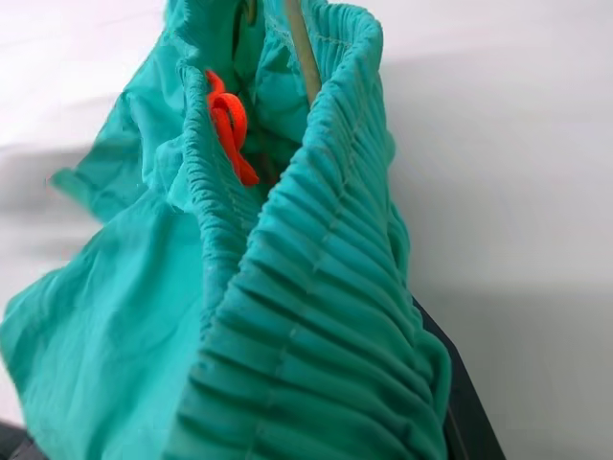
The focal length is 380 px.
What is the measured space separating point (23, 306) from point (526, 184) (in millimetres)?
269

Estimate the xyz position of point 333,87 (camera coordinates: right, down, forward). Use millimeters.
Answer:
(6, -28, 73)

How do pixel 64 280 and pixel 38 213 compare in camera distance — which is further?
pixel 38 213

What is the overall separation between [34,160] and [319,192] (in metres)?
0.351

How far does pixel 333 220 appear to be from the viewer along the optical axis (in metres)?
0.065

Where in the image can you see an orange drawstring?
(229, 123)

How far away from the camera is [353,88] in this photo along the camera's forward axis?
0.074 metres

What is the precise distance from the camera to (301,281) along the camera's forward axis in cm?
6.2

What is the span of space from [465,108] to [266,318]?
0.214 metres

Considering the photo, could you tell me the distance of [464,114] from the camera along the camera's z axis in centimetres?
22.4

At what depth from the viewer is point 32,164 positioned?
318 mm

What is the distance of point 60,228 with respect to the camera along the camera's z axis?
245 millimetres

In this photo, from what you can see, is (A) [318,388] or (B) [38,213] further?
(B) [38,213]

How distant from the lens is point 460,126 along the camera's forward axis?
8.71 inches

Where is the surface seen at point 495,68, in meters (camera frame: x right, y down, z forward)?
(0.118, -0.099, 0.231)

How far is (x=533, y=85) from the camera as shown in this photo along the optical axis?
219 mm

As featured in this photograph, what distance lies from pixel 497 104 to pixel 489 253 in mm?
95

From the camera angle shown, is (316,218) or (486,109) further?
(486,109)
